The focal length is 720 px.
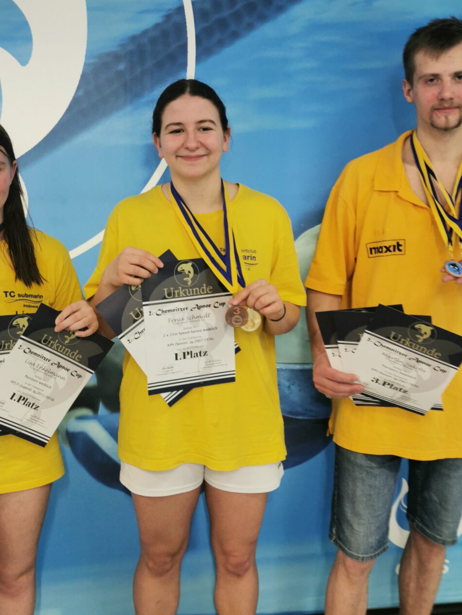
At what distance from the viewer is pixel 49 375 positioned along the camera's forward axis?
1904mm

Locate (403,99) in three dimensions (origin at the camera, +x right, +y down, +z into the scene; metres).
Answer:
(0.59, -0.72, 2.44)

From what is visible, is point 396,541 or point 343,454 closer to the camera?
point 343,454

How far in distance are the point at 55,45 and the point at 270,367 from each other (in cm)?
124

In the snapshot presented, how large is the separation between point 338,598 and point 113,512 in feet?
2.80

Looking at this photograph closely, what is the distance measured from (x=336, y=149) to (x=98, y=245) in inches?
34.5

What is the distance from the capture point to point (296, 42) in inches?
92.8

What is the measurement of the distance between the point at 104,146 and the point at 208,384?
921 mm

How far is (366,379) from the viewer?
2045 mm

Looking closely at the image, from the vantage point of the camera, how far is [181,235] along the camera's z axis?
1931mm

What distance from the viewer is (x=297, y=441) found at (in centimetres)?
263

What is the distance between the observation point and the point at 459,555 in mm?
2816

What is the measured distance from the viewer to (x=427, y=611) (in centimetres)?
240

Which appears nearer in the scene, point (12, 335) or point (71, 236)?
point (12, 335)

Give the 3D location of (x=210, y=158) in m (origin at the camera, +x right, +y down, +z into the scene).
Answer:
(-0.05, -0.40, 1.88)

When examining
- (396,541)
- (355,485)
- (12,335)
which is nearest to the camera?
(12,335)

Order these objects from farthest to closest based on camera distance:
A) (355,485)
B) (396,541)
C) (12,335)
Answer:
(396,541) → (355,485) → (12,335)

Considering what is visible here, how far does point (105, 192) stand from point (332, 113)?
0.81 m

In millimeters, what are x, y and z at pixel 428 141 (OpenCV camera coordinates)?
(573, -483, 2075)

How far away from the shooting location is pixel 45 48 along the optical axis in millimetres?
2264

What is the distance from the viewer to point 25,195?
2.35 metres

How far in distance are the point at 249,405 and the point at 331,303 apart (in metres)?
0.42
